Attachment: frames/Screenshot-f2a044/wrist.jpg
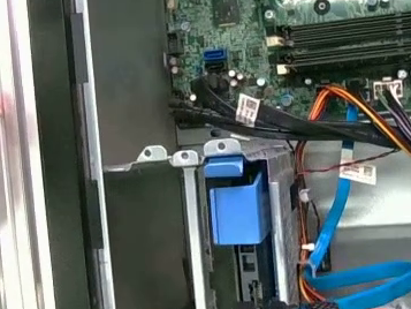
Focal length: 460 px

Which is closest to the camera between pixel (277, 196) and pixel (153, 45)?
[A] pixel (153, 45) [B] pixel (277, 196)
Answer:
B
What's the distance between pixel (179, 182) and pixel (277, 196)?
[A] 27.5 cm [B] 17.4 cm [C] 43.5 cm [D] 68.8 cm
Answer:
B
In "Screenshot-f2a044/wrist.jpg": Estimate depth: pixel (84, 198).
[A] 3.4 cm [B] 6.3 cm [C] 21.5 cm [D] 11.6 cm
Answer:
C
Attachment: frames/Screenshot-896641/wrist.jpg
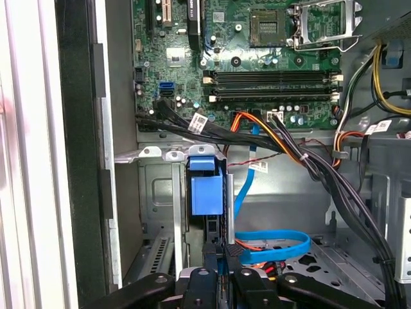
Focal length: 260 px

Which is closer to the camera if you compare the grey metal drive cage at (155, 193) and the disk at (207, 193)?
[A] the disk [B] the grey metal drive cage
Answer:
A
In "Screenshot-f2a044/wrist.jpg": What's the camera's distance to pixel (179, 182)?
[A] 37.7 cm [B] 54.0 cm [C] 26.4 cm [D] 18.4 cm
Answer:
A
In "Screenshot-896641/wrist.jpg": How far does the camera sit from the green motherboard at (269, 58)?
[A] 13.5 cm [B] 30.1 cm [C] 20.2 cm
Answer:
B
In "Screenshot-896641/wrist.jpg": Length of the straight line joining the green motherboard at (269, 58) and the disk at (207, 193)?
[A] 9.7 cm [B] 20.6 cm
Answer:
B
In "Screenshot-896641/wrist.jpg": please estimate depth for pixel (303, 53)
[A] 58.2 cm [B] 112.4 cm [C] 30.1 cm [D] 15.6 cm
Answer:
C
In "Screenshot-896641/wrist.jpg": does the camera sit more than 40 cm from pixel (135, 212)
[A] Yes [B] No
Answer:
B
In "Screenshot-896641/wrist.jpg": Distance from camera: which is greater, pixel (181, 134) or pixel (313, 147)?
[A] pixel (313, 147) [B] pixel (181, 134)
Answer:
A
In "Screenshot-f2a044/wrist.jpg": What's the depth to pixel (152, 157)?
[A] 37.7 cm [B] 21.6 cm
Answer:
B
